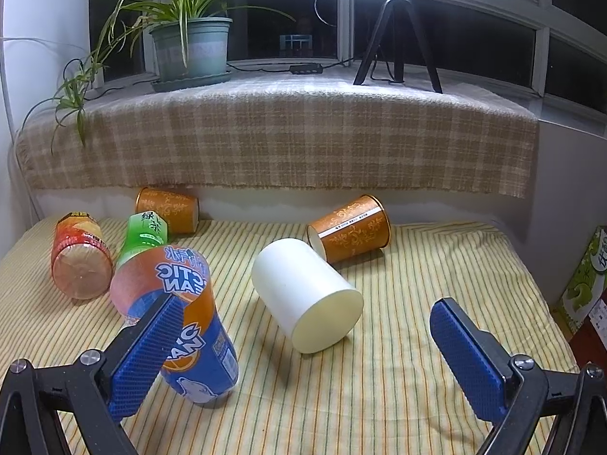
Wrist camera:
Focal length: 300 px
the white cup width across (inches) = 2.6
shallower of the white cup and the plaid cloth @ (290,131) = white cup
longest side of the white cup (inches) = 4.3
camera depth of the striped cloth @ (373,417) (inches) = 7.7
